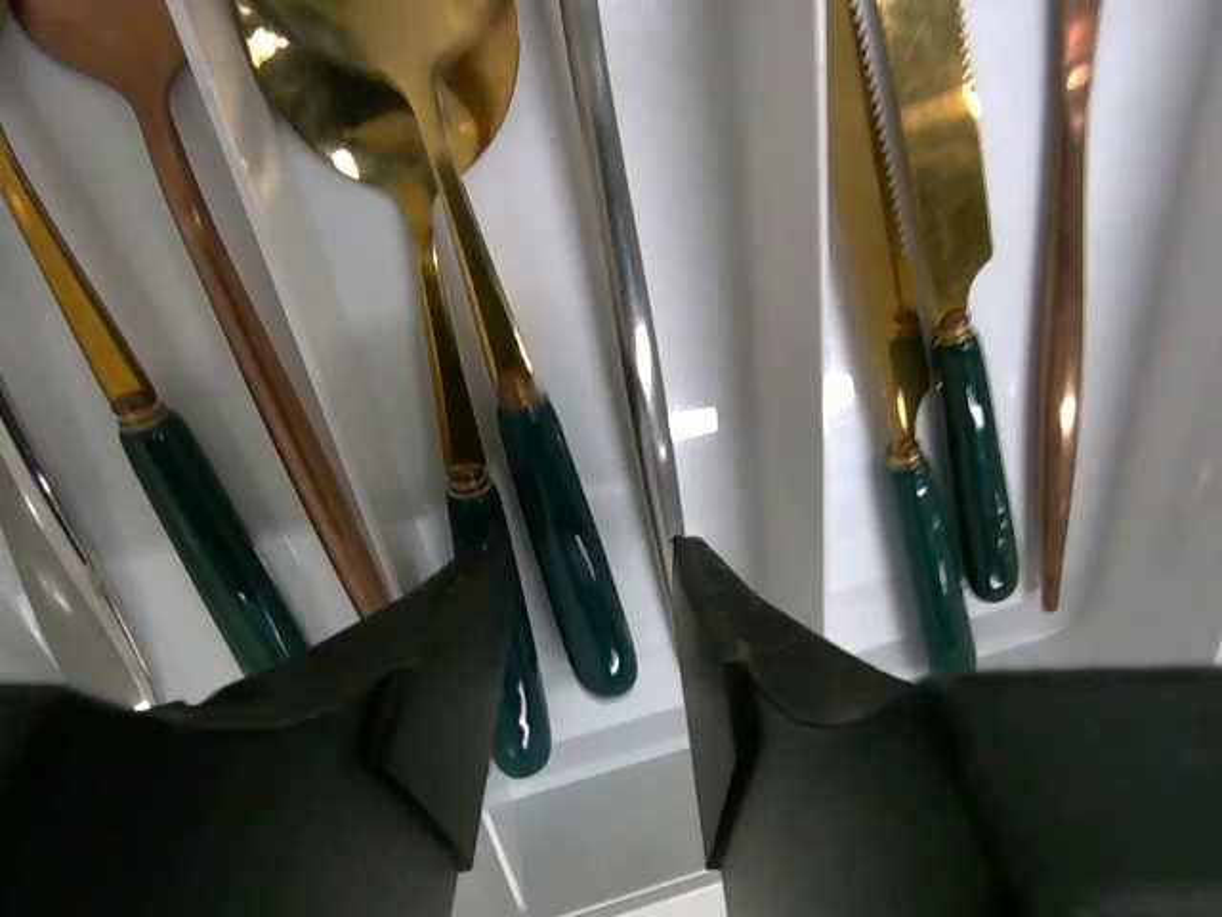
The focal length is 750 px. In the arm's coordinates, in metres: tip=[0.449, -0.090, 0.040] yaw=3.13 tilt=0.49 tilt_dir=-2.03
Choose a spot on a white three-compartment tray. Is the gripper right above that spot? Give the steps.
White three-compartment tray: at (718, 77)
Going straight down, the gripper lands at: (579, 528)
Gap right in the picture: about 0.027 m
Gap up in the picture: about 0.084 m
Picture right, in the arm's axes = (cos(yaw), sin(yaw)) = (cos(3.13), sin(3.13)) = (-1.000, 0.012)
Picture up, in the arm's axes = (-sin(yaw), cos(yaw)) = (-0.012, -1.000)
Move = gap right * picture right + gap up * picture up = 0.027 * (-1.000, 0.012) + 0.084 * (-0.012, -1.000) = (-0.028, -0.084) m
Goal = tip + move = (0.449, -0.090) + (-0.028, -0.084) = (0.421, -0.174) m
Length of the move = sqrt((-0.028)^2 + (-0.084)^2) = 0.089 m
Lined up (within 0.02 m)? 0.089 >= 0.02, so no
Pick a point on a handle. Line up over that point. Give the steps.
Handle: at (188, 497)
Going straight down, the gripper lands at: (579, 528)
Gap right in the picture: about -0.072 m
Gap up in the picture: about 0.017 m
Picture right, in the arm's axes = (cos(yaw), sin(yaw)) = (cos(3.13), sin(3.13)) = (-1.000, 0.012)
Picture up, in the arm's axes = (-sin(yaw), cos(yaw)) = (-0.012, -1.000)
Move = gap right * picture right + gap up * picture up = -0.072 * (-1.000, 0.012) + 0.017 * (-0.012, -1.000) = (0.072, -0.018) m
Goal = tip + move = (0.449, -0.090) + (0.072, -0.018) = (0.521, -0.108) m
Length of the move = sqrt(0.072^2 + (-0.018)^2) = 0.074 m
Lined up already (within 0.02 m)? 0.074 >= 0.02, so no
